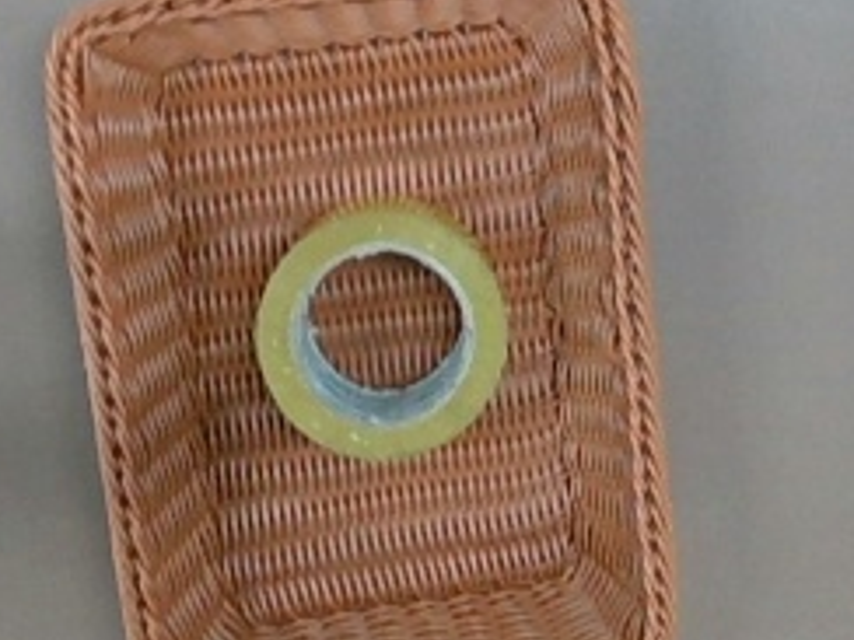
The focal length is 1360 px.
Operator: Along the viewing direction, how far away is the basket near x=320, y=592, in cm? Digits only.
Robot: 66.7
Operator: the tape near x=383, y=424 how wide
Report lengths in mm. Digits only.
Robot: 112
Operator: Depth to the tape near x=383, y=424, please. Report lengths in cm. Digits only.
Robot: 62.0
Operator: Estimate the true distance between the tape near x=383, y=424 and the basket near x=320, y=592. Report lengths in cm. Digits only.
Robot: 10.7
